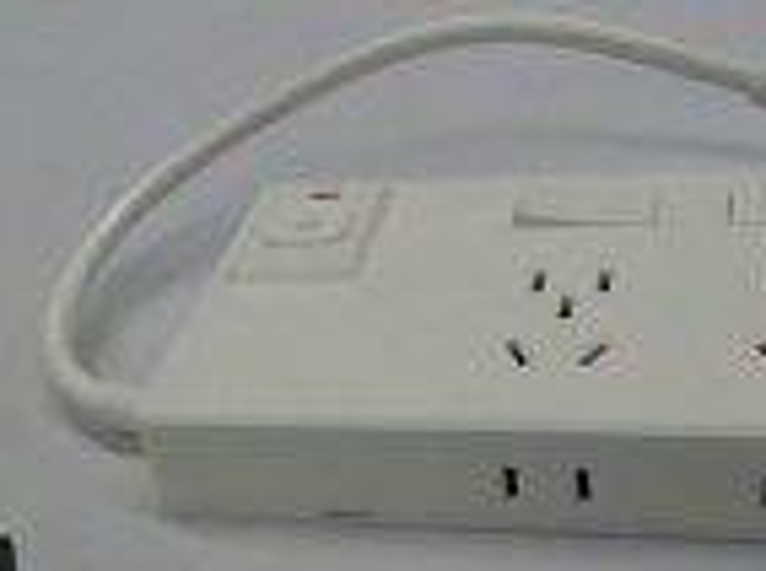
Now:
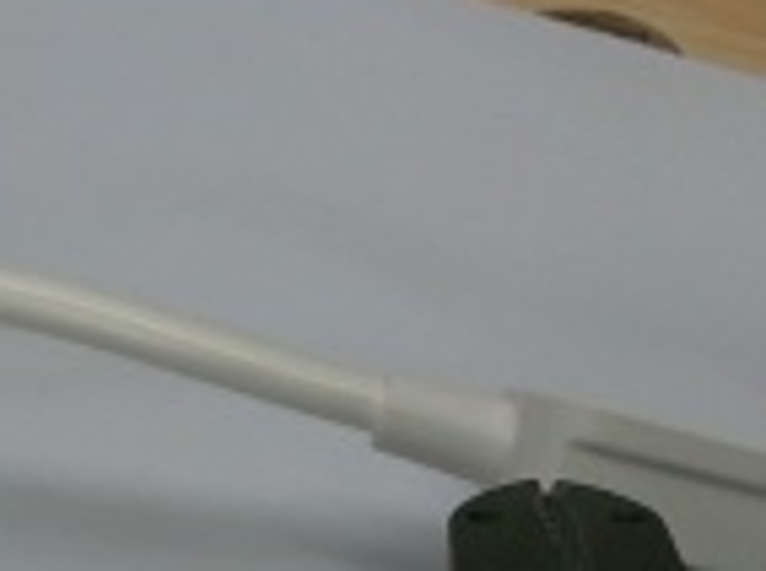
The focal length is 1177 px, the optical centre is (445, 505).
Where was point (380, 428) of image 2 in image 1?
[755, 88]
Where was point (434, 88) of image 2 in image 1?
[731, 22]
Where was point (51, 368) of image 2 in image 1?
[519, 151]
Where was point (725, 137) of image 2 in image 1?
out of view
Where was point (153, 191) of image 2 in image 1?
[560, 78]
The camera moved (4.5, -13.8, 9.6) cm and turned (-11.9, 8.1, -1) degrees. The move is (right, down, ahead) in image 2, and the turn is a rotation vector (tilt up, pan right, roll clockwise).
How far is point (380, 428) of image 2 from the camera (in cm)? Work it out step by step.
Same point in image 1: (755, 88)
Lens distortion: small
Corrected for the turn = (755, 88) rotated by (11.9, -8.1, 1) degrees = (614, -192)
Disparity in y = -192 − 428 = -620 px
Pixels from centre = -192 − 505 = -697 px
Depth = (focal length × move down − pixels from centre × move ahead) ÷ disparity = (1177 × (-13.8) − (-697) × 9.6) ÷ (-620) = (-16242.6 − (-6691.2)) ÷ (-620) = -9551.4 ÷ (-620) = 15.4 cm
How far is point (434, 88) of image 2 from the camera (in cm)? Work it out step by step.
Same point in image 1: (731, 22)
Lens distortion: small
Corrected for the turn = (731, 22) rotated by (11.9, -8.1, 1) degrees = (593, -273)
Disparity in y = -273 − 88 = -361 px
Pixels from centre = -273 − 505 = -778 px
Depth = (focal length × move down − pixels from centre × move ahead) ÷ disparity = (1177 × (-13.8) − (-778) × 9.6) ÷ (-361) = (-16242.6 − (-7468.8)) ÷ (-361) = -8773.8 ÷ (-361) = 24.3 cm
